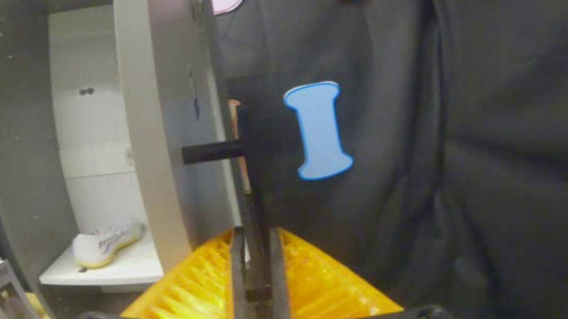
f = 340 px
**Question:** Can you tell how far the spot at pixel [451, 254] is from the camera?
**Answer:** It's 94 cm away.

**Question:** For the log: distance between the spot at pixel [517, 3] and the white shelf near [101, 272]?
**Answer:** roughly 99 cm

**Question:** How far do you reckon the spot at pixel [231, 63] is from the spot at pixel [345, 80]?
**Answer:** The distance is about 32 cm.

